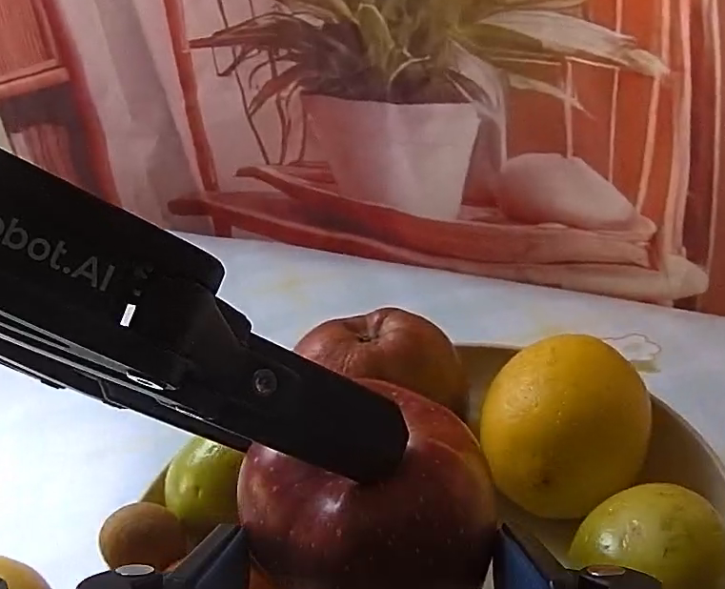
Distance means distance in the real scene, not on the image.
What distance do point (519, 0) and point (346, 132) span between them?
168mm

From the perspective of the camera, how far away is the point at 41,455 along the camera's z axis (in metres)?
0.306

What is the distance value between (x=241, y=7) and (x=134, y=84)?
0.506ft

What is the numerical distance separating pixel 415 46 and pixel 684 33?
6.59 inches

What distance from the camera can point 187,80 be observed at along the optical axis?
0.566 metres

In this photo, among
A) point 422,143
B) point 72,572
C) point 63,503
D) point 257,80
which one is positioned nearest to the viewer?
point 72,572

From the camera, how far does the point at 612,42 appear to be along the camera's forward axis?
0.366 m

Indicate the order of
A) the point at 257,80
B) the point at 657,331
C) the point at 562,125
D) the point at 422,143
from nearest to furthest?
the point at 657,331
the point at 562,125
the point at 422,143
the point at 257,80

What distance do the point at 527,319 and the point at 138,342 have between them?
27.1cm

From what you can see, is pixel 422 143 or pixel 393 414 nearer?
pixel 393 414

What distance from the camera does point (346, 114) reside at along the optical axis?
0.494m

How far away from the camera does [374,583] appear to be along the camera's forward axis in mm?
118

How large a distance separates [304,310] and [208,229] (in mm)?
308

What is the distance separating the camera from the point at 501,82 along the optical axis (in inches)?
16.44

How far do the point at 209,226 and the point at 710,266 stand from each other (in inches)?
17.02

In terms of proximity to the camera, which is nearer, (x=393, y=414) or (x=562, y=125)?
(x=393, y=414)

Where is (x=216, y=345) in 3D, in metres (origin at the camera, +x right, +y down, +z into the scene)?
(-0.022, 0.008, 0.109)

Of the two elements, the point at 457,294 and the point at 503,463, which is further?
the point at 457,294

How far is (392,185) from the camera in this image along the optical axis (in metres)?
0.502

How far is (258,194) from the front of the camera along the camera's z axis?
1.959 ft

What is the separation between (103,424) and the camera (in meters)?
0.317

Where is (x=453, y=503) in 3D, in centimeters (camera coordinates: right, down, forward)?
(1.6, 3.7, 12.3)

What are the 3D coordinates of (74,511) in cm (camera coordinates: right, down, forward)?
(-12.0, 8.7, 26.9)
